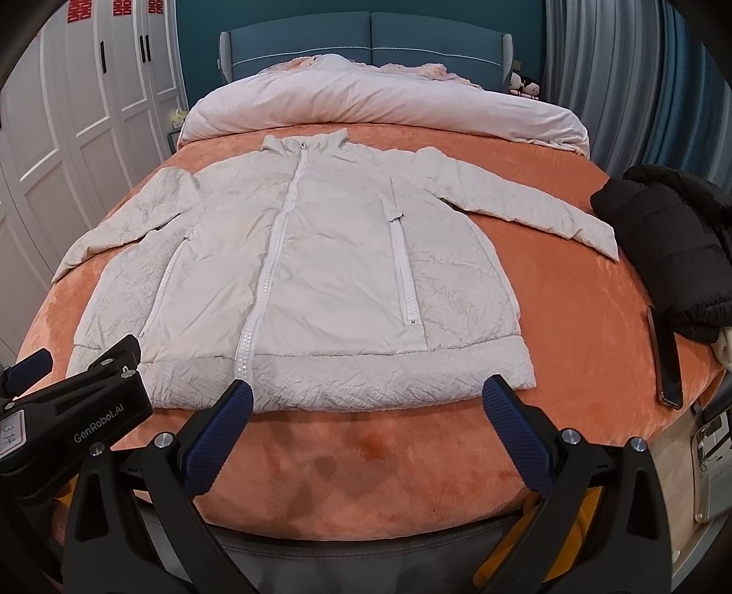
Prompt: I'd like to know the distance between the rolled pale pink duvet at (x=389, y=105) and the spot at (x=452, y=87). (Unit: inches) Roughly is fine.
Response: 10 inches

Prompt: How far is the rolled pale pink duvet at (x=389, y=105) from me, looking through this camera, in inches? Roughly is fine.
Response: 31 inches

Prompt: From where the camera sits, does the spot at (x=135, y=251) lie nearer than the spot at (x=548, y=139)? (yes/no)
Response: yes

Prompt: Estimate depth: the spot at (x=569, y=216). (Unit: inches) Roughly is fine.
Response: 17 inches

Prompt: What's the camera's distance to the spot at (x=212, y=504), in inches? Roughly is fine.
Response: 6 inches

Prompt: how far the spot at (x=212, y=504) from the spot at (x=493, y=71)
(Unit: inches) Roughly is fine.
Response: 90 inches

Prompt: Is the gap between the camera and the spot at (x=135, y=322) smaller than 6 inches? (yes/no)
Response: no

